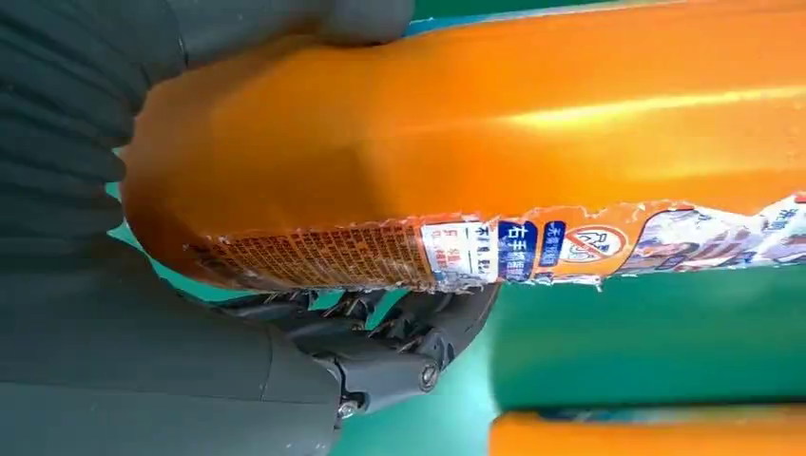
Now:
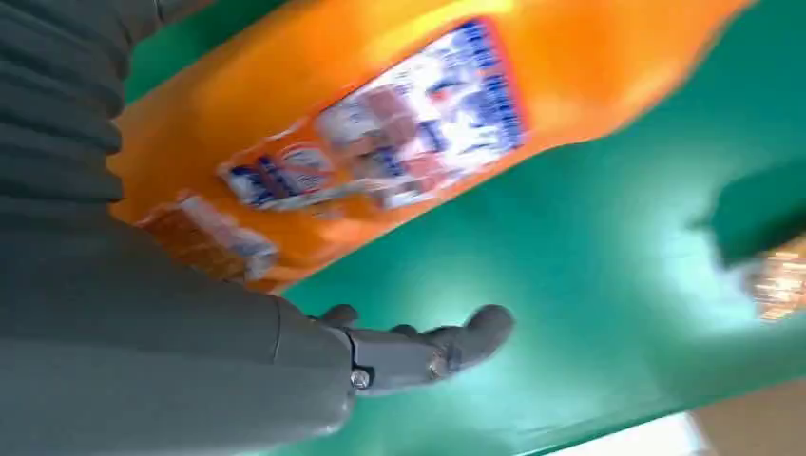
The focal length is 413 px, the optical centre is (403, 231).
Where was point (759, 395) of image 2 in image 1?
out of view
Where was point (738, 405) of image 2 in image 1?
out of view
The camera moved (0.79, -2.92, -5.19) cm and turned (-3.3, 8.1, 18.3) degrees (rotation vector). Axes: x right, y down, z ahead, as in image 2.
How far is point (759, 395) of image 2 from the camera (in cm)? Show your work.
Match in image 1: out of view, so can't triangulate
Depth ≈ 59.3 cm
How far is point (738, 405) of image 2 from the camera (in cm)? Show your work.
Match in image 1: out of view, so can't triangulate
Depth ≈ 60.1 cm
